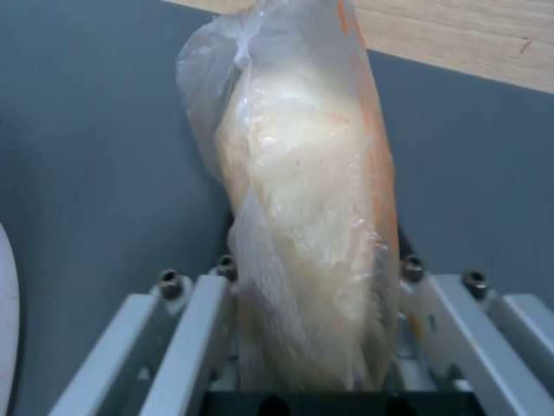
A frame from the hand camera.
Input: Quick one: depth of point (22, 25)?
a: 4 cm b: 9 cm c: 18 cm
Output: c
Input: Please give distance of point (22, 25) from point (171, 23).
a: 6 cm b: 10 cm
Output: b
Input: Along the viewing direction, how far away is point (171, 23)?
a: 37 cm b: 79 cm c: 18 cm
Output: c
